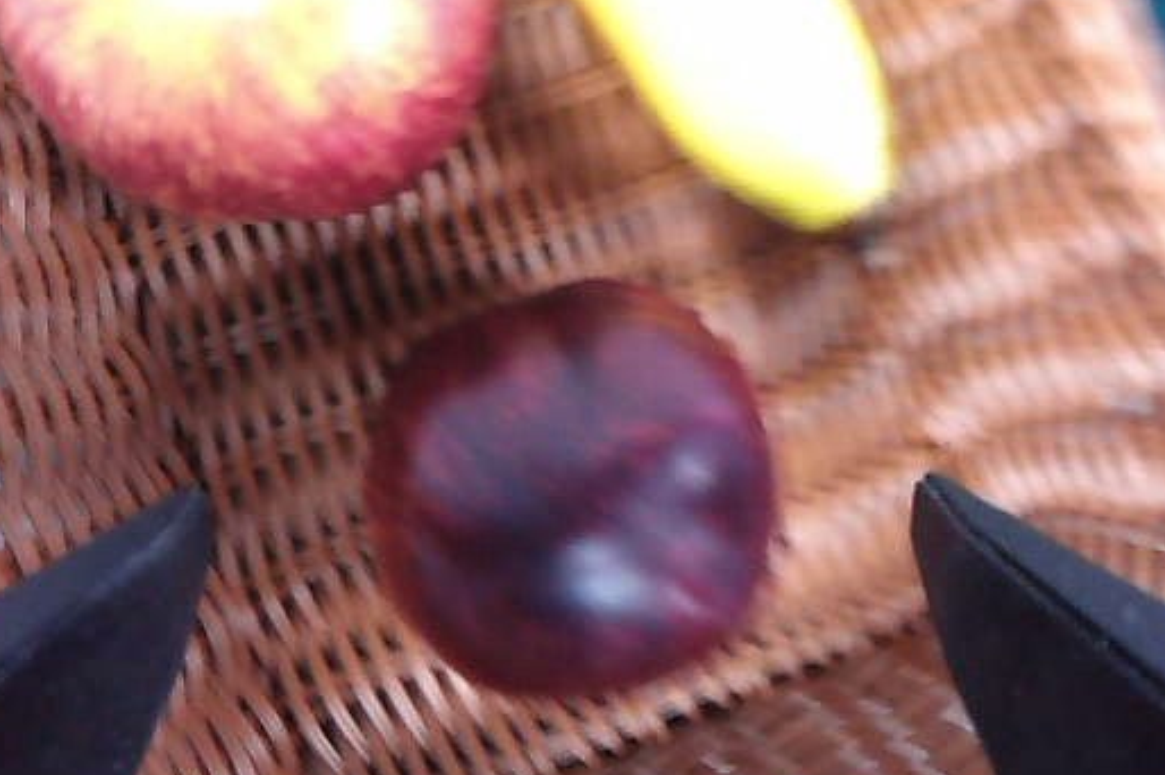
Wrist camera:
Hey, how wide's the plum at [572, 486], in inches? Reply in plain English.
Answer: In reality, the plum at [572, 486] is 2.2 in wide.
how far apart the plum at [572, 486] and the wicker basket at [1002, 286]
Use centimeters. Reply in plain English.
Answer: Between the plum at [572, 486] and the wicker basket at [1002, 286], the distance is 8.8 cm.
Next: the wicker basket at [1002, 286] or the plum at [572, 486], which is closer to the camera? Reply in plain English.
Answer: For the wicker basket at [1002, 286] versus the plum at [572, 486], closer to the camera is the plum.
